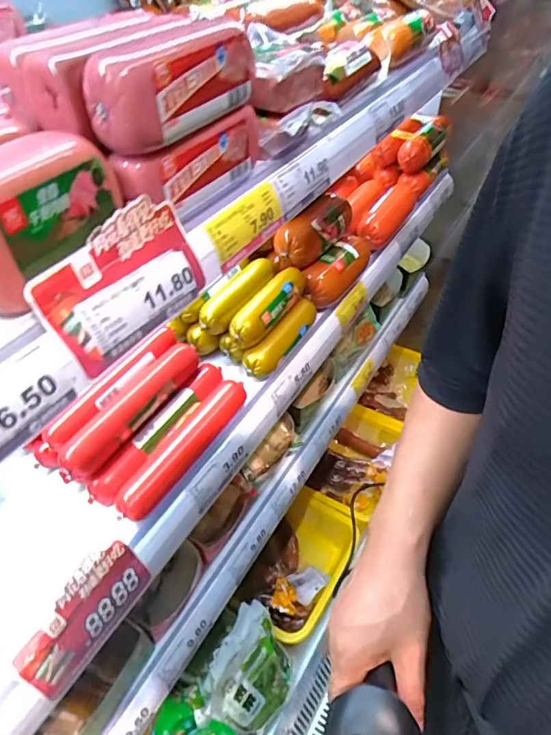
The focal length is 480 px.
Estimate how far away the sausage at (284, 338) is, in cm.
59.7
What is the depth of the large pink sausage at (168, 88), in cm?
31.2
